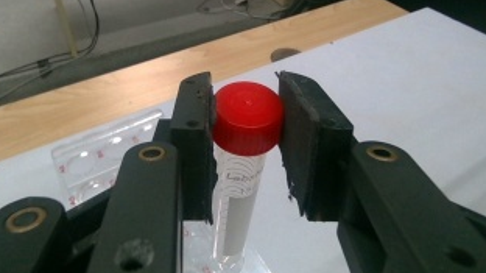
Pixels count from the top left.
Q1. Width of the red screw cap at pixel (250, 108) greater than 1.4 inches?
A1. No

